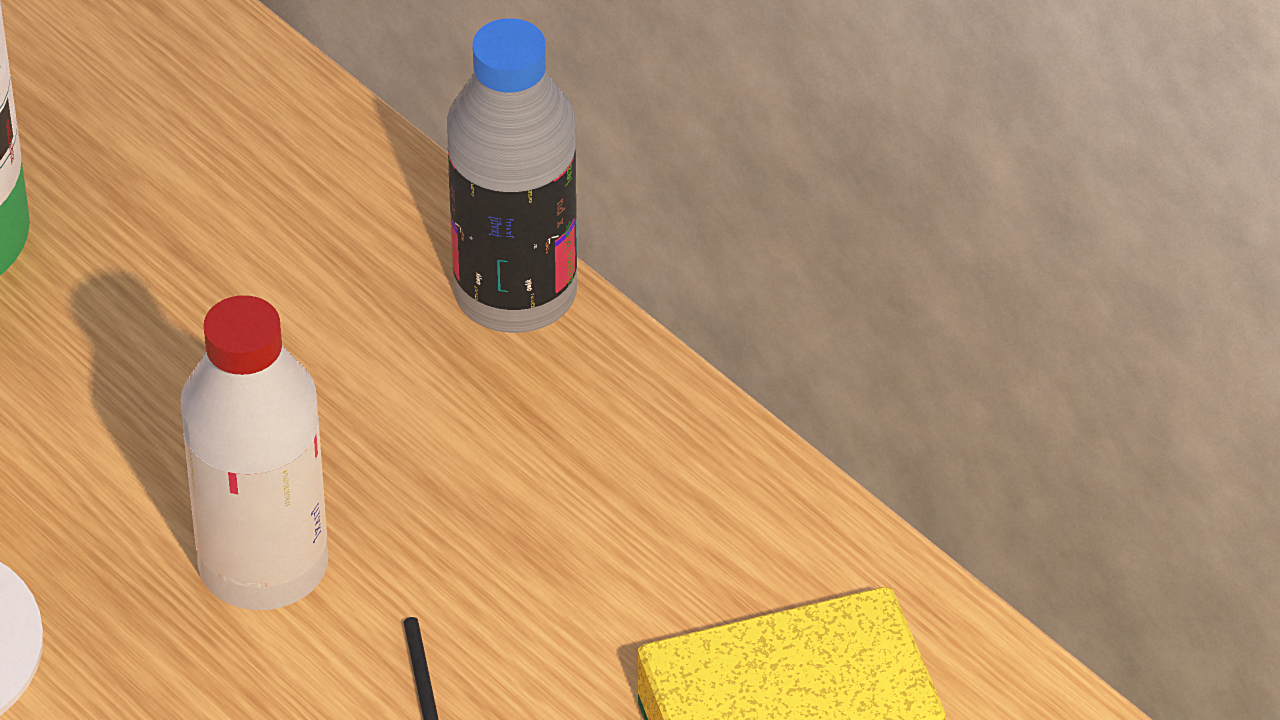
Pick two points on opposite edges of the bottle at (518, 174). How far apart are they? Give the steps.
Physical size ~ 5.3 cm
Edge pixels: (449, 177), (575, 173)
Size in the image = sqrt((575 - 449)**2 + (177 - 173)**2) = 126 px
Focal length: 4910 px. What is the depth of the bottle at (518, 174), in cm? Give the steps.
Distance = focal length * physical size / size in the image = 4910 * 5.3 / 126 = 206.5 cm
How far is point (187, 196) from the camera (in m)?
2.16
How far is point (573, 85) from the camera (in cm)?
267.2
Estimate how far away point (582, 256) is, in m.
2.77
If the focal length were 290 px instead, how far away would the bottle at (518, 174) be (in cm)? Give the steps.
Distance = focal length * physical size / size in the image = 290 * 5.3 / 126 = 12.2 cm
